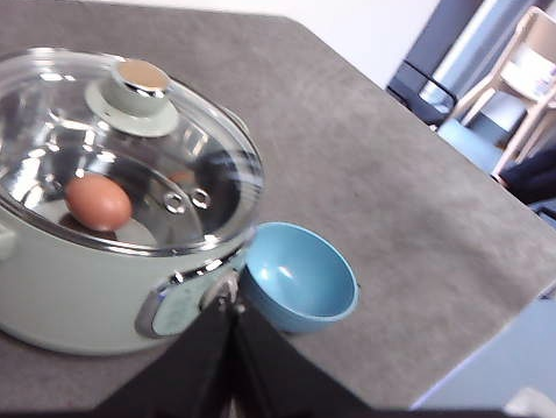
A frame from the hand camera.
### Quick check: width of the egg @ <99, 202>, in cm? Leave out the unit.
5.6

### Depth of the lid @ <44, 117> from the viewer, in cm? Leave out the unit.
44.8

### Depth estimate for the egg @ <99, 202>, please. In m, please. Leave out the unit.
0.428

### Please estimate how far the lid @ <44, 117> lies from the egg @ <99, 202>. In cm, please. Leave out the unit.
9.0

